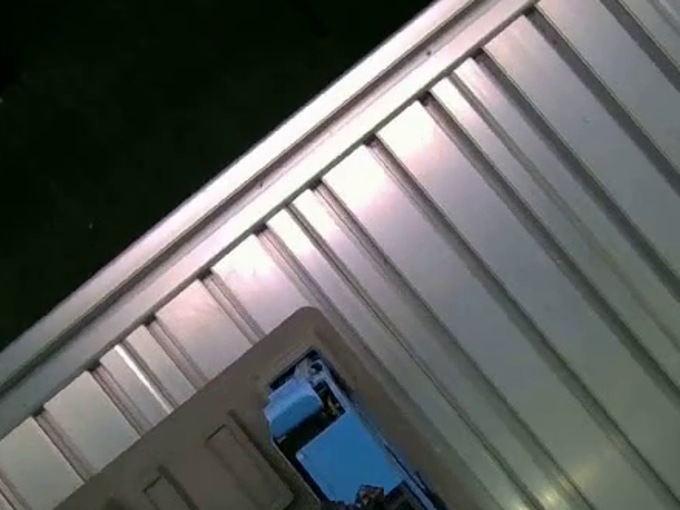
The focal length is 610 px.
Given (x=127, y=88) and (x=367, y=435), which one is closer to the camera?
(x=367, y=435)

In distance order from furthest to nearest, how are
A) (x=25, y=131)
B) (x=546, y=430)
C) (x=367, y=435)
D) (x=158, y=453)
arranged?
(x=25, y=131)
(x=546, y=430)
(x=158, y=453)
(x=367, y=435)

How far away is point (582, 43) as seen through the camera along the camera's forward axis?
0.354 m

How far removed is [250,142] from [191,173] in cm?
12.5

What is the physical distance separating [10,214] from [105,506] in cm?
99.1

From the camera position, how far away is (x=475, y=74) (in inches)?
13.78

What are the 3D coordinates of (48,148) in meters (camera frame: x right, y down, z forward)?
(-0.554, -0.203, 1.136)

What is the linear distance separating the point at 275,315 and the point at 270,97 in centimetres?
90.4

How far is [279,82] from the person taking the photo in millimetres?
1171

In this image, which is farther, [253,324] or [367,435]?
[253,324]

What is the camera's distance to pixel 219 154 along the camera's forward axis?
115.3cm

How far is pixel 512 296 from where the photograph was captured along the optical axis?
0.341m

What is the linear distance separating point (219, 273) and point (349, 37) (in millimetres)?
963

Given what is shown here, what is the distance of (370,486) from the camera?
0.575 ft

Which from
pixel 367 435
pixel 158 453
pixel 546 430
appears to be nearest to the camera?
pixel 367 435

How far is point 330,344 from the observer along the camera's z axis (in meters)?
0.325

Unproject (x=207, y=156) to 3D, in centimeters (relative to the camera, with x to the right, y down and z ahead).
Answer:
(-25.2, -18.7, 115.2)

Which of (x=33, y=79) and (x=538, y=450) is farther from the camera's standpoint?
(x=33, y=79)

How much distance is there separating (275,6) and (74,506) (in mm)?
1063

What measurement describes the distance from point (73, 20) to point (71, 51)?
6.0cm

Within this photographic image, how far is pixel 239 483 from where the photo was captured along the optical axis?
0.315m

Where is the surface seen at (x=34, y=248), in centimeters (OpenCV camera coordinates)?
(-57.8, -1.2, 112.5)

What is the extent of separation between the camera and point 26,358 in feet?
1.057
